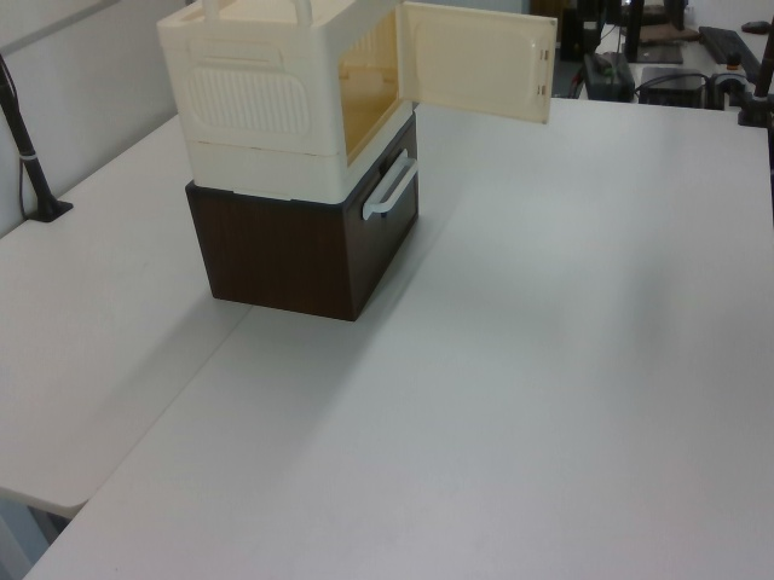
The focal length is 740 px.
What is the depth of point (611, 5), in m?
1.095
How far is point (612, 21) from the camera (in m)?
1.108
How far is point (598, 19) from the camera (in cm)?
101.8
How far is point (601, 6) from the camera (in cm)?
101.6
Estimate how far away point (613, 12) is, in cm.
110.0
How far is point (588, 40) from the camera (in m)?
1.042
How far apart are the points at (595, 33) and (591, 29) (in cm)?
0.9
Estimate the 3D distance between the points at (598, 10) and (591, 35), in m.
0.034
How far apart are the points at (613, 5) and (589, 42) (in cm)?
10.1
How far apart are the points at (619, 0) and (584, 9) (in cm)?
9.7
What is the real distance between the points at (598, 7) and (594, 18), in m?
0.025
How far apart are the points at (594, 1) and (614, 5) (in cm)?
12.3
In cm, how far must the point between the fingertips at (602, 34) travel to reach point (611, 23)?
4.4
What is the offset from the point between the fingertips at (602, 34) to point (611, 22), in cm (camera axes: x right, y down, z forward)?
2.1, -2.8, 2.7
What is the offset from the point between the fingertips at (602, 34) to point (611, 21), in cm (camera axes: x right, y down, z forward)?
2.0, -2.9, 2.6
